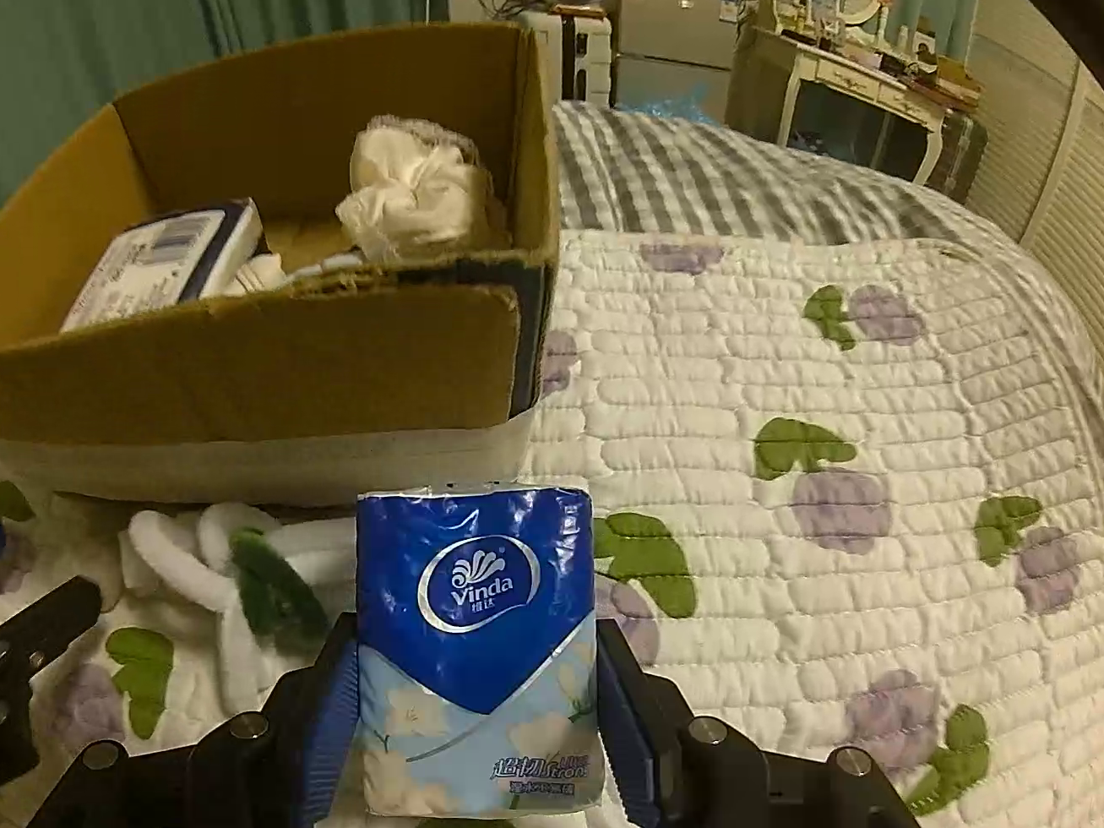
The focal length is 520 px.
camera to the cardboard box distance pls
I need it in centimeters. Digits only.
10.1
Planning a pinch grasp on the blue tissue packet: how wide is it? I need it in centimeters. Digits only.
4.7
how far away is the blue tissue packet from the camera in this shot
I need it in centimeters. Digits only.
10.1
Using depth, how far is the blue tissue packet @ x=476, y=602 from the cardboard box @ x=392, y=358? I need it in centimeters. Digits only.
5.1
